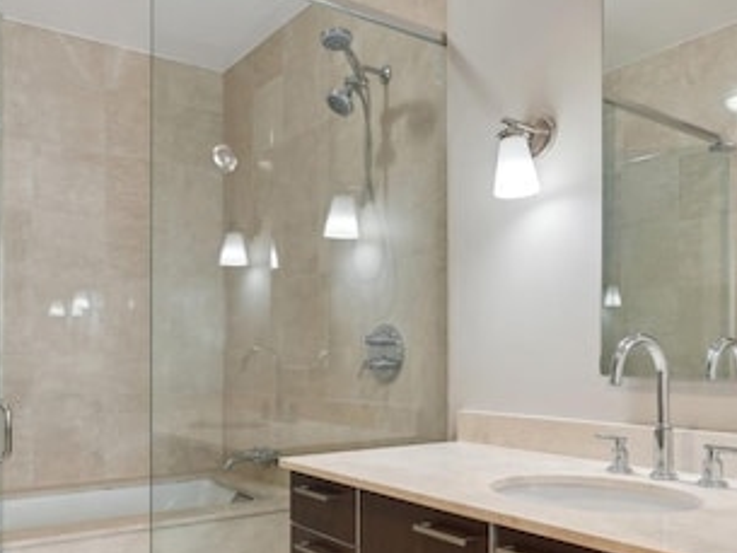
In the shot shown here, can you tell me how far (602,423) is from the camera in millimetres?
1752

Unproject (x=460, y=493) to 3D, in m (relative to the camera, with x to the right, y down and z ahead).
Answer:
(0.19, 0.45, 1.35)

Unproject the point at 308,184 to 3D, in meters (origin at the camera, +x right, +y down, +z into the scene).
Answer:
(-0.18, -0.26, 2.11)

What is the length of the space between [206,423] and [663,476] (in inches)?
46.4

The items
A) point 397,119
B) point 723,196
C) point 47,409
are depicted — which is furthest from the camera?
point 47,409

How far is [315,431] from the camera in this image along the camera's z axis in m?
2.02

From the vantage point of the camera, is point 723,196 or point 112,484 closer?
point 723,196

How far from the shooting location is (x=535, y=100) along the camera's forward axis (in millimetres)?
2109

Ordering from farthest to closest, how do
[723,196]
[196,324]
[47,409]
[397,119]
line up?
[47,409] → [397,119] → [196,324] → [723,196]

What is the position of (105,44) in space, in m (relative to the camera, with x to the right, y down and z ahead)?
(-1.30, -1.12, 3.63)

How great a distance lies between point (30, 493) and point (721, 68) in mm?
3189

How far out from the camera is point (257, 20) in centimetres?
214

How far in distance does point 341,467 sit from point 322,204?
83 cm

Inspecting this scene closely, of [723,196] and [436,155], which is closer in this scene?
[723,196]

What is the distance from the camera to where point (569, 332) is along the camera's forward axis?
1.91 metres

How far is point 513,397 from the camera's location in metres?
2.04

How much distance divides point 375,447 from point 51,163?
7.55 feet

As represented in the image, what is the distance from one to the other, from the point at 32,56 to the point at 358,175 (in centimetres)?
214

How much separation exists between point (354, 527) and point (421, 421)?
2.24 ft

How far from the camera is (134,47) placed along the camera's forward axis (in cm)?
369

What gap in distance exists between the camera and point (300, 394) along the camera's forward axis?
6.60ft

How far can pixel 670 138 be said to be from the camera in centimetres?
172

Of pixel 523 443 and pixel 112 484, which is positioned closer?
pixel 523 443
